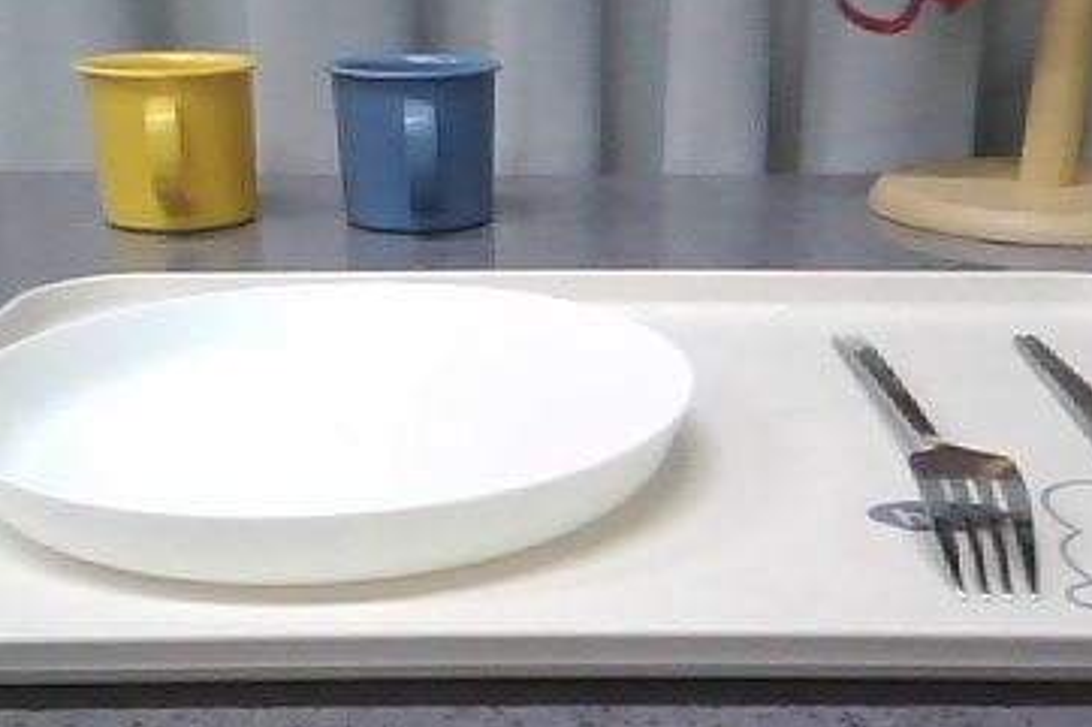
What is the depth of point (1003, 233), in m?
0.620
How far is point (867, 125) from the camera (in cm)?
76.7
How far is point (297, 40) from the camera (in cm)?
74.4
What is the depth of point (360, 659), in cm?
26.3
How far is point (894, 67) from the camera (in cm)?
75.5
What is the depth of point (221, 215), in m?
0.637
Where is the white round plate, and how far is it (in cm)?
(98, 414), 40.8 cm
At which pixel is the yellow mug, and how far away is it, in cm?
(173, 128), 60.6 cm
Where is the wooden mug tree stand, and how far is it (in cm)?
(1048, 200), 66.2 cm
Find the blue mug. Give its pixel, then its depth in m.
(417, 125), 0.605 m
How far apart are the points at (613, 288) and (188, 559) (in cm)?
24.5
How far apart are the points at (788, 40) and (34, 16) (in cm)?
39.3
